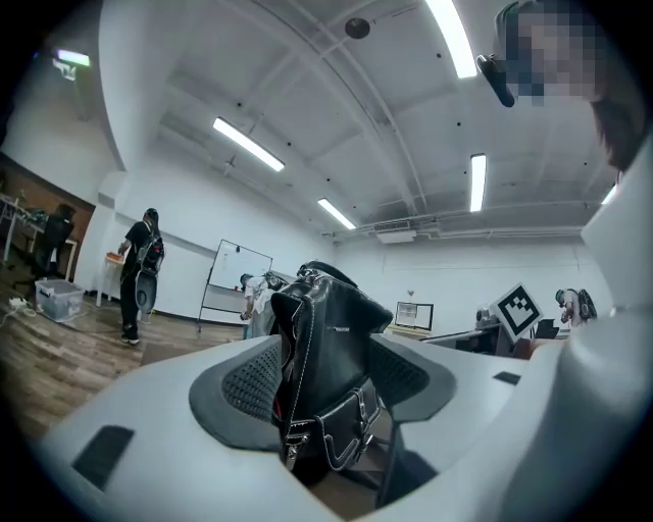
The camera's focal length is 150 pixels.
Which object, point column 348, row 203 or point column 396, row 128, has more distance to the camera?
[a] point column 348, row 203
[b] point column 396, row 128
[a] point column 348, row 203
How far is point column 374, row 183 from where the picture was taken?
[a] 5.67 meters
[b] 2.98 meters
[b] 2.98 meters
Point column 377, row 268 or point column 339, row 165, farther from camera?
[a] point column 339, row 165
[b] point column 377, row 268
[b] point column 377, row 268
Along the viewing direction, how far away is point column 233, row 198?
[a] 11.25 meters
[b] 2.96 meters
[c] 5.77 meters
[b] 2.96 meters
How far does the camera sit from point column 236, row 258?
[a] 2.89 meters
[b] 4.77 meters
[a] 2.89 meters
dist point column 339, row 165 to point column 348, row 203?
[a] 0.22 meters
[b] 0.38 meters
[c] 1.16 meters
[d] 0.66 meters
[c] 1.16 meters
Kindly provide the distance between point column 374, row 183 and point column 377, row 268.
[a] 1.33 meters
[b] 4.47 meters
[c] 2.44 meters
[c] 2.44 meters
